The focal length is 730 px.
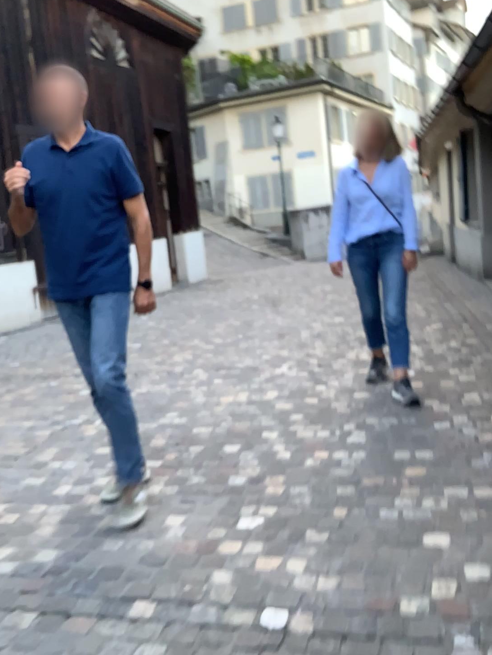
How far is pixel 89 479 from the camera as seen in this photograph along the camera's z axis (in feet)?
11.3

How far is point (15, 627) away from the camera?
2.26 metres

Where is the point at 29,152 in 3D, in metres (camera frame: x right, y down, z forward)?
(-0.92, -0.74, 3.03)

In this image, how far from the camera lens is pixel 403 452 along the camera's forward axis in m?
3.39

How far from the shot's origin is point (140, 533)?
281cm

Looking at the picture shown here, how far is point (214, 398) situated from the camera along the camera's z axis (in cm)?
466

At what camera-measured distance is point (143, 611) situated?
228 centimetres

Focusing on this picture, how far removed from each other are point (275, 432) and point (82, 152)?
1775 millimetres

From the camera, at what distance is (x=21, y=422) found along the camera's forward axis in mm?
4536

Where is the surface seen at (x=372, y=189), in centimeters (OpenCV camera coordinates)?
(74, -80, 422)

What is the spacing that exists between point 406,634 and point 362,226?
2646 mm

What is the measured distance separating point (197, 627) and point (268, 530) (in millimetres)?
633

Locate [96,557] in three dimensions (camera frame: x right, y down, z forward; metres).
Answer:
(-0.55, 0.84, 2.66)

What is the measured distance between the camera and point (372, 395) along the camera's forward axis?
14.3ft

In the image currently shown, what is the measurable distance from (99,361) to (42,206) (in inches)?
27.6

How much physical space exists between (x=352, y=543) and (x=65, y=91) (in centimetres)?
204

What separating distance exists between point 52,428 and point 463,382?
2492 millimetres

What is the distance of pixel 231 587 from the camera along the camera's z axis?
2.37m
